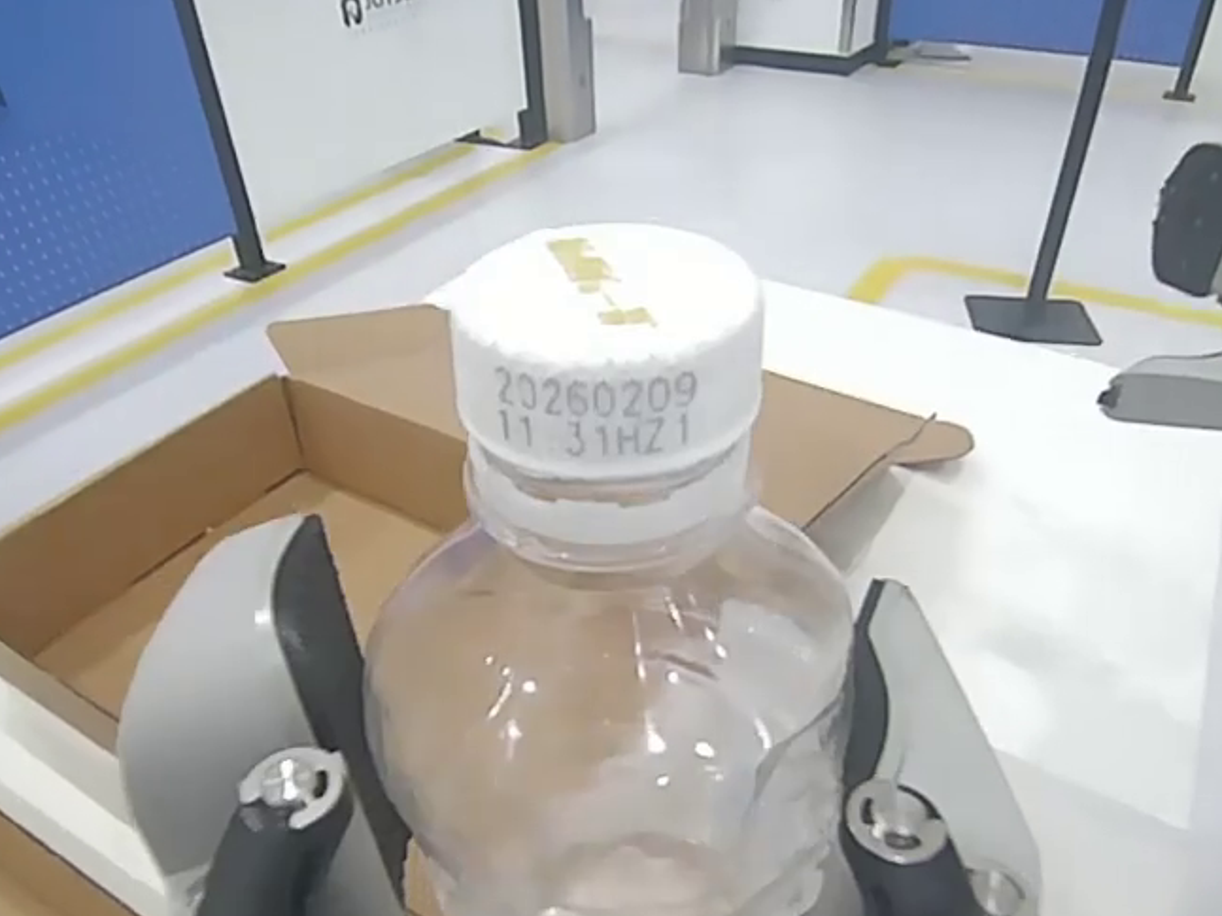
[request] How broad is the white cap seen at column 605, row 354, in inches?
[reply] 1.2
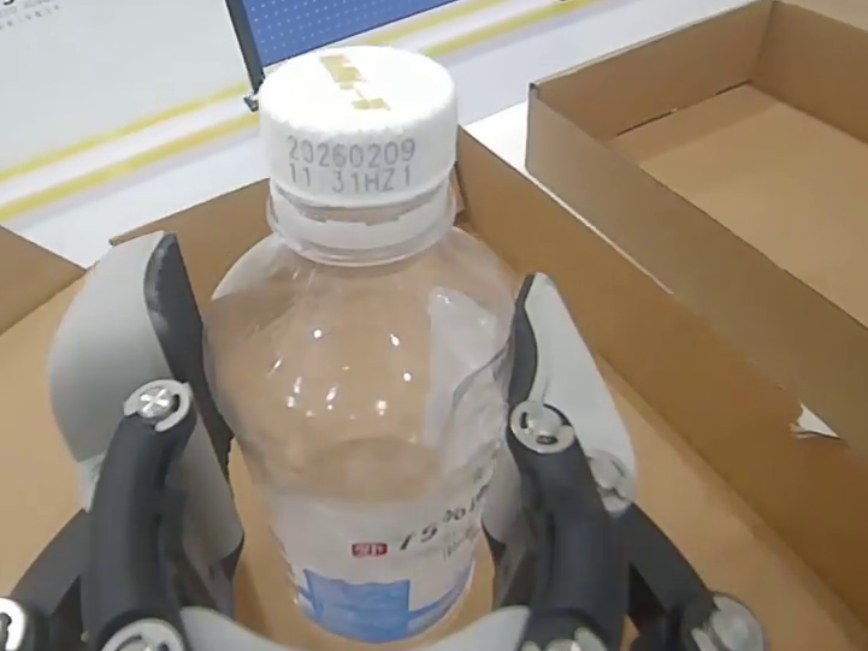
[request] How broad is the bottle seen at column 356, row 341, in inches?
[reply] 2.3
